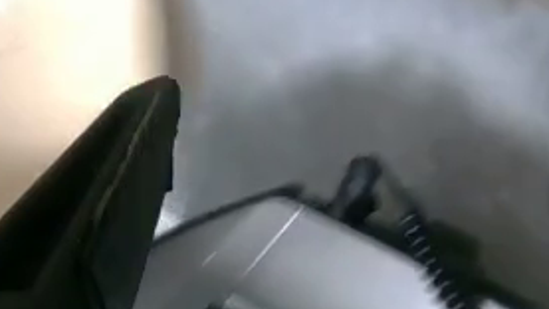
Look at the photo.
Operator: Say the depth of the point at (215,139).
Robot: 824 mm
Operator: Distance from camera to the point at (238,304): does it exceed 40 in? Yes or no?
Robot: no
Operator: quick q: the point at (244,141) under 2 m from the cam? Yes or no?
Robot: yes
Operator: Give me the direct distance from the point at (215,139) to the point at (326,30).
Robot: 199 mm
